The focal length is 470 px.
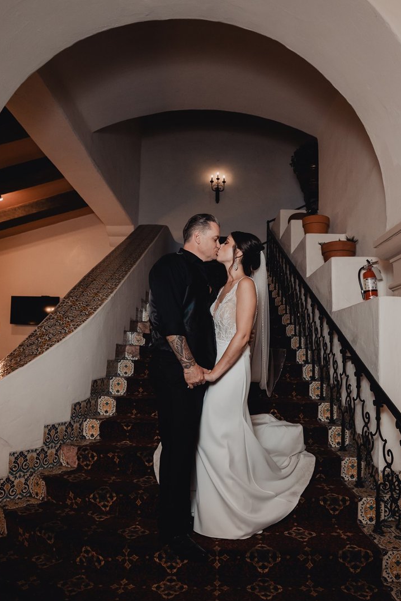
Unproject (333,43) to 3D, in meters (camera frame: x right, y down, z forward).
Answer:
(0.88, -1.70, 3.18)

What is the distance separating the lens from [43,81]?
4.31m

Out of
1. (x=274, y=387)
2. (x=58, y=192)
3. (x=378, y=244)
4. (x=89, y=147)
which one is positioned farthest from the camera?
(x=58, y=192)

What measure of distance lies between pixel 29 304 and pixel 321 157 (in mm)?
5725

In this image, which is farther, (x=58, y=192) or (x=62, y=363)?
(x=58, y=192)

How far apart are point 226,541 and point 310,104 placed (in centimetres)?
470

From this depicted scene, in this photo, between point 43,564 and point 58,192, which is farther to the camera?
point 58,192

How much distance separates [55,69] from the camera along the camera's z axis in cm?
458

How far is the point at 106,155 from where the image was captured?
22.0 ft

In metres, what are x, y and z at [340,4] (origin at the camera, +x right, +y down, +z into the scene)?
(0.84, -1.77, 2.88)

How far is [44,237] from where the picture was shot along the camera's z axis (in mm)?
9154

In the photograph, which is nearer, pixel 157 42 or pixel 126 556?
pixel 126 556

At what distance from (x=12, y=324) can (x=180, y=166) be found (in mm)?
4332

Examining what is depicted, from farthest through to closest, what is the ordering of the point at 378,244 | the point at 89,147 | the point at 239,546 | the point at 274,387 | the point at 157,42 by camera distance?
the point at 89,147 → the point at 157,42 → the point at 274,387 → the point at 378,244 → the point at 239,546

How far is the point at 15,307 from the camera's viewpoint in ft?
28.8

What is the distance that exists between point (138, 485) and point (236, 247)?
5.41 feet

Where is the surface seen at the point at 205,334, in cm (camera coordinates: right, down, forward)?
(3, 19, 261)

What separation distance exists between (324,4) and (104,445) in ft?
10.7

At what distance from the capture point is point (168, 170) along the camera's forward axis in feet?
30.3

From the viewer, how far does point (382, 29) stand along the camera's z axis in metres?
2.76

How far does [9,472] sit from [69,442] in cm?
50

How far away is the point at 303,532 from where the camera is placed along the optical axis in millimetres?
2549

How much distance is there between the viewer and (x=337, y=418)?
145 inches
